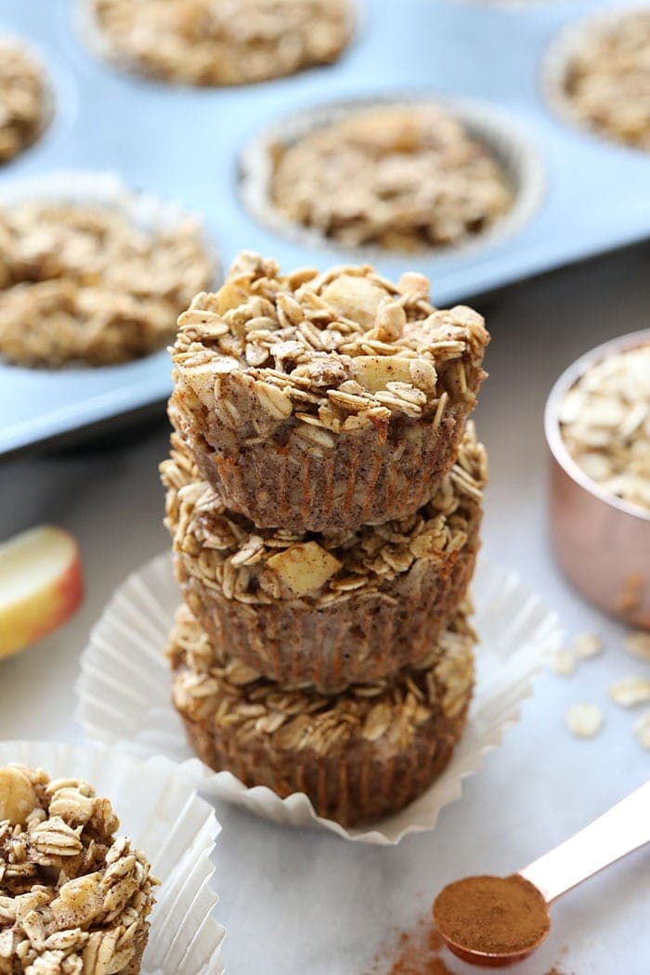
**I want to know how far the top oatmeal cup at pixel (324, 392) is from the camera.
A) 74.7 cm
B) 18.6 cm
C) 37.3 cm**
C

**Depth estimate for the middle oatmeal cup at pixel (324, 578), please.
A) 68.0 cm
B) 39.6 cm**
B

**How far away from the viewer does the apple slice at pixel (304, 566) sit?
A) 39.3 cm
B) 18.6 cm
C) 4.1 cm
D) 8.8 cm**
A

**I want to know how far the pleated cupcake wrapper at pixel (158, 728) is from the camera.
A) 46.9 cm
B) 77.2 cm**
A

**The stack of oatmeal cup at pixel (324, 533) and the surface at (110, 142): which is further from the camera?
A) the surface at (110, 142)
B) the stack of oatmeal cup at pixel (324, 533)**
A

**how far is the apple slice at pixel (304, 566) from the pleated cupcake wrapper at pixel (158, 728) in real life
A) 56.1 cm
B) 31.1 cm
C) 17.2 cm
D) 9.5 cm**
D

